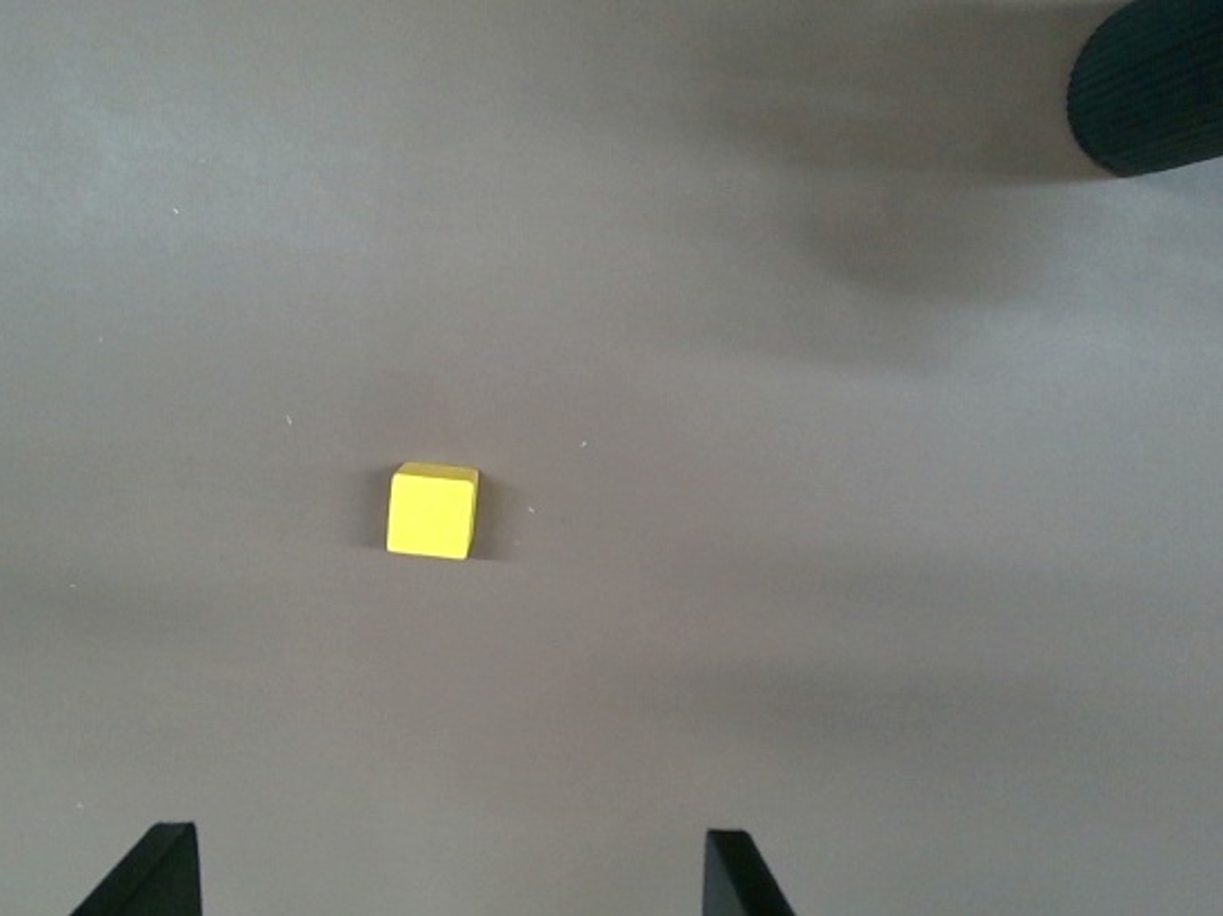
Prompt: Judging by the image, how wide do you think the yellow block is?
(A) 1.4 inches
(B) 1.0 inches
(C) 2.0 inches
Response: C

